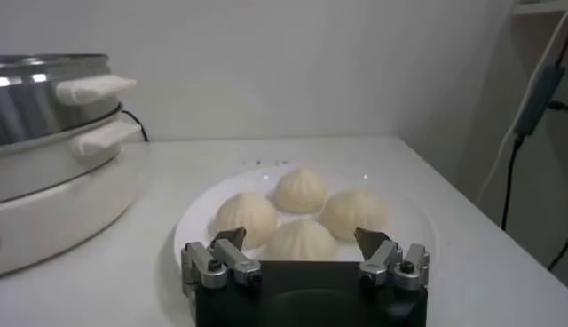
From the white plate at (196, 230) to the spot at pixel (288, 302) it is 0.262 m.
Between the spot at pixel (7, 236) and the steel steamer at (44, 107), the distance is 0.141 m.
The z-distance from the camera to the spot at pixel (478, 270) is 0.321 m.
